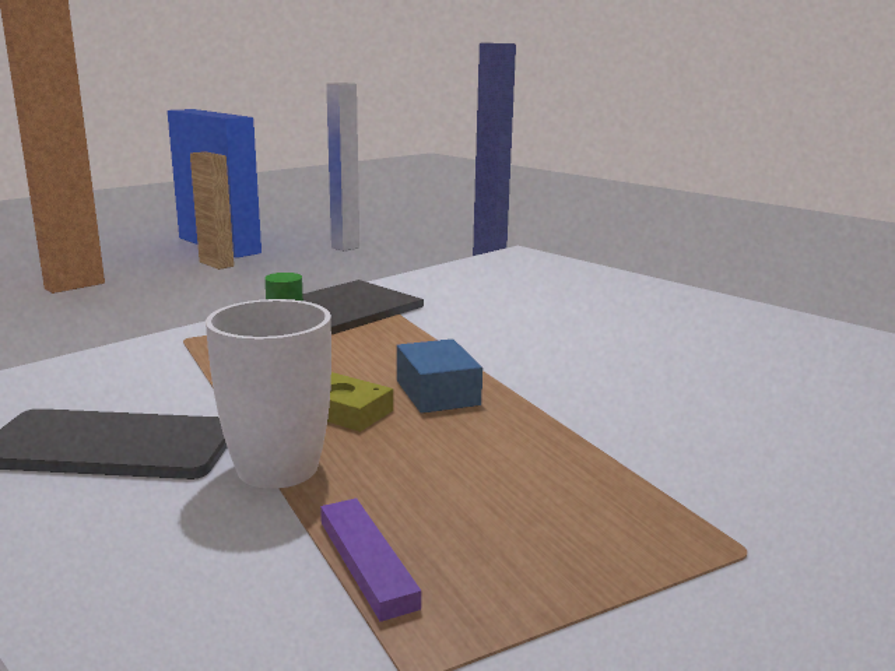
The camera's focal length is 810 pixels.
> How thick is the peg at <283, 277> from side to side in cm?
3.6
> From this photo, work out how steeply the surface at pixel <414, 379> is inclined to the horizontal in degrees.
89
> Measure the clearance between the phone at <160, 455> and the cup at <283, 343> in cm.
1.5
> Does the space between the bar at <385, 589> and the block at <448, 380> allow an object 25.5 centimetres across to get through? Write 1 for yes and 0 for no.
0
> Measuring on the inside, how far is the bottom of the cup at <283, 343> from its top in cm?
10.1
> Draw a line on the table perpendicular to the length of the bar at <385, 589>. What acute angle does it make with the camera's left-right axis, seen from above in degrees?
26
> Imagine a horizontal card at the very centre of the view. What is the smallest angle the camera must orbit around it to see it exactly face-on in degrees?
70
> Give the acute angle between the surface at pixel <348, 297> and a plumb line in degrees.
90
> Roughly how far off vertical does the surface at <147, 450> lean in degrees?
90
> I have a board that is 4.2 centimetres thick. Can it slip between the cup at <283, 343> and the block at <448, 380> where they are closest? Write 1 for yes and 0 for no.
1
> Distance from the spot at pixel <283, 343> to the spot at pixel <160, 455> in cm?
13.7
